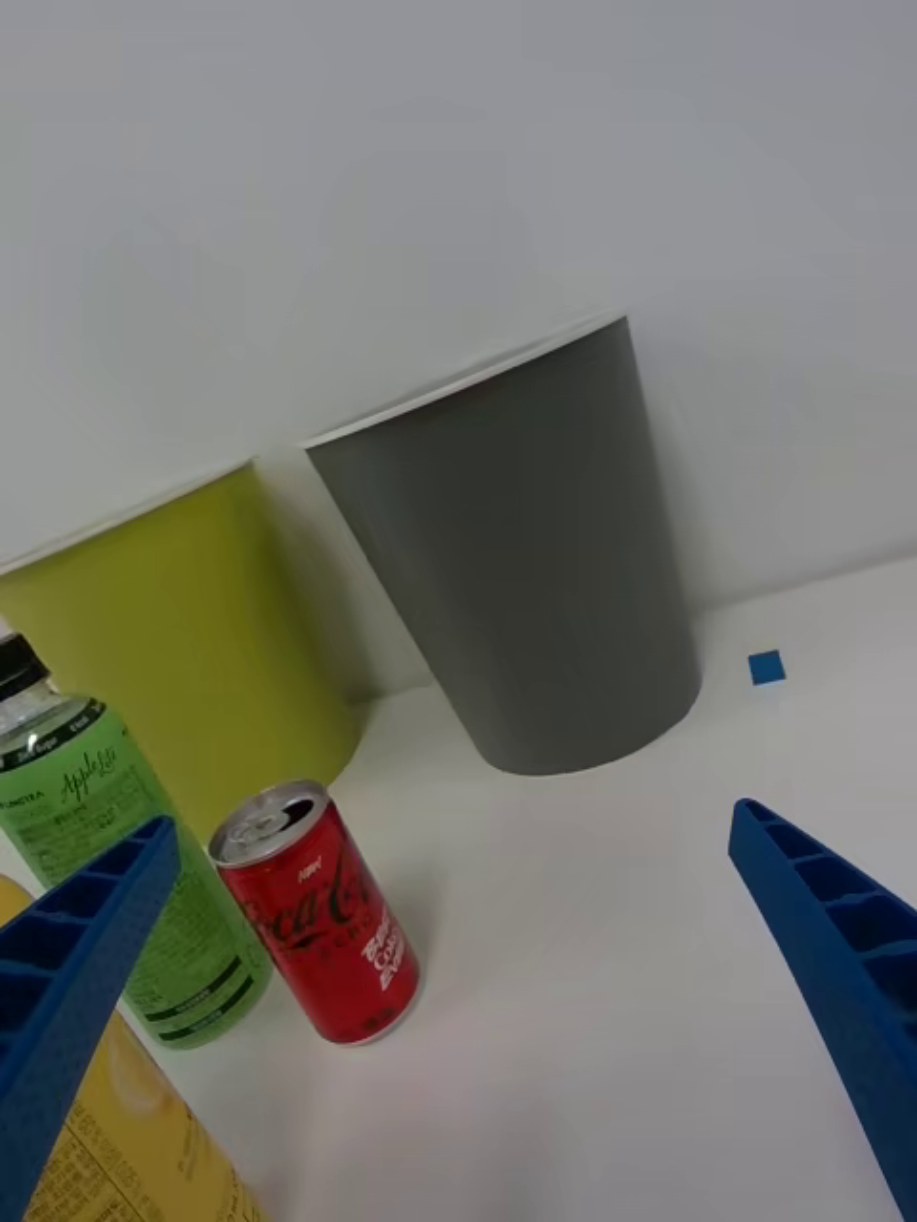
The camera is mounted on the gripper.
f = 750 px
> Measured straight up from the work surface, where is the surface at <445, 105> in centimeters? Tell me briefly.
Its height is 38.2cm.
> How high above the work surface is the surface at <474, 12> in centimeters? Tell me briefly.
Its height is 41.9cm.
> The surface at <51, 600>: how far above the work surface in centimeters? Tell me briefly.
Its height is 20.1cm.
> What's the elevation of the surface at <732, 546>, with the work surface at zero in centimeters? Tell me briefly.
Its height is 4.1cm.
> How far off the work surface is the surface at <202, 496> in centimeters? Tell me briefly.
It's 22.1cm up.
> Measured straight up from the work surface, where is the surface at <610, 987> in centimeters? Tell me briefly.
It's 0.0cm up.
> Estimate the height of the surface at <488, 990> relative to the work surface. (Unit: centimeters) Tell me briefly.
Its height is 0.0cm.
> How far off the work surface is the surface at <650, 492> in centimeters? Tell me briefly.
Its height is 13.5cm.
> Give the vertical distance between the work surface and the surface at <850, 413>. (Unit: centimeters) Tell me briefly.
It's 10.9cm up.
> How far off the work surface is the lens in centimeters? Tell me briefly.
It's 24.5cm up.
